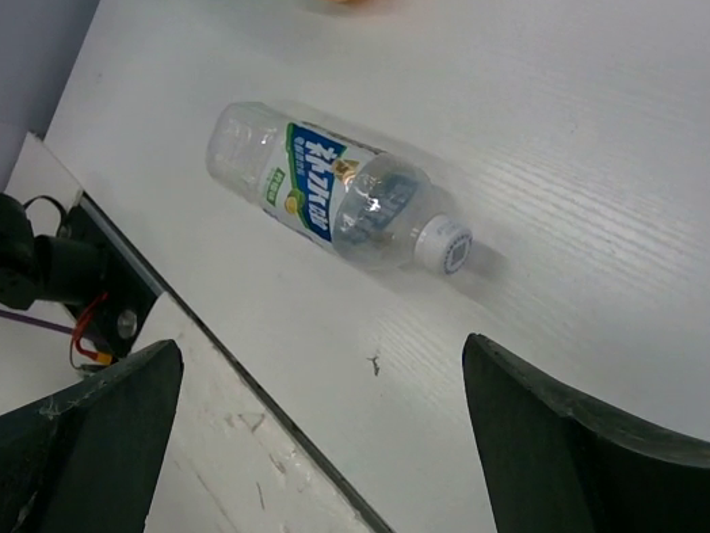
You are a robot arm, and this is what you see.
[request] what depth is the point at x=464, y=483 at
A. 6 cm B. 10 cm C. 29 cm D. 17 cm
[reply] C.
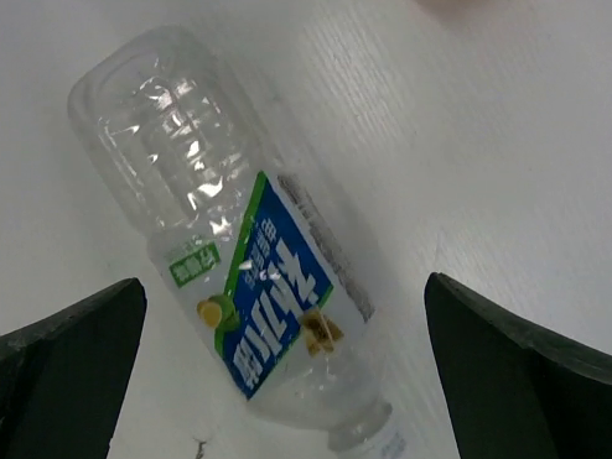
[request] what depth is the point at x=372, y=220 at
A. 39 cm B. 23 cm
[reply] B.
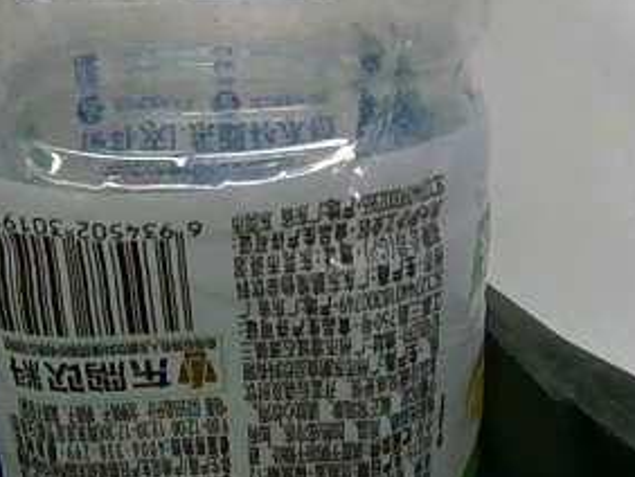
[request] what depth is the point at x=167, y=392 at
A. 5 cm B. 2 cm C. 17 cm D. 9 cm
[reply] D.
